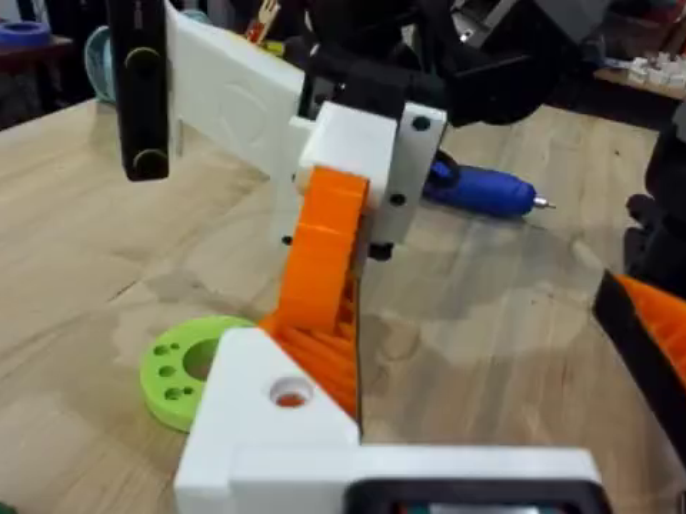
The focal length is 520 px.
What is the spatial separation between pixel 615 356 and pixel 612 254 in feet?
0.530

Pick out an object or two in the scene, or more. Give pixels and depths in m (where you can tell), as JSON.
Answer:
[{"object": "lime-green ring-shaped disc", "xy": [183, 370]}, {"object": "white angular plastic holder", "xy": [279, 416], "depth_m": 0.101}]

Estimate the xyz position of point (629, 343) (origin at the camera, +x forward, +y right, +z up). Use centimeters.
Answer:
(14.8, 8.3, -2.5)

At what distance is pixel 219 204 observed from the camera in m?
0.534

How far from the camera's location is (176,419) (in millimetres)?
306

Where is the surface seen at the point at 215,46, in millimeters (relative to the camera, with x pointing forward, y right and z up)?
(256, -62, 103)

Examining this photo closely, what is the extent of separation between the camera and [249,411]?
0.103 metres

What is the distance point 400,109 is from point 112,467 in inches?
9.79

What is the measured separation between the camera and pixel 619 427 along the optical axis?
34.8cm

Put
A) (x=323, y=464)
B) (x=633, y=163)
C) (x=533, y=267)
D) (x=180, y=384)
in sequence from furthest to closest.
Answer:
(x=633, y=163) > (x=533, y=267) > (x=180, y=384) > (x=323, y=464)

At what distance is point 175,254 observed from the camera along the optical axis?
46.0 centimetres

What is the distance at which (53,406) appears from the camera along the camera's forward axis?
323mm

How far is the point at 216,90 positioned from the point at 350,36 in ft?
0.282

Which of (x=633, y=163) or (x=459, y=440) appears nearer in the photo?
(x=459, y=440)

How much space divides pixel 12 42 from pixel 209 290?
1.273 metres

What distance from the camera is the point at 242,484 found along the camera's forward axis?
87 mm

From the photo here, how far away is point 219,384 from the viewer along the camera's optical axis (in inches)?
4.34

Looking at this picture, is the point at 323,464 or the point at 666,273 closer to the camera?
the point at 323,464
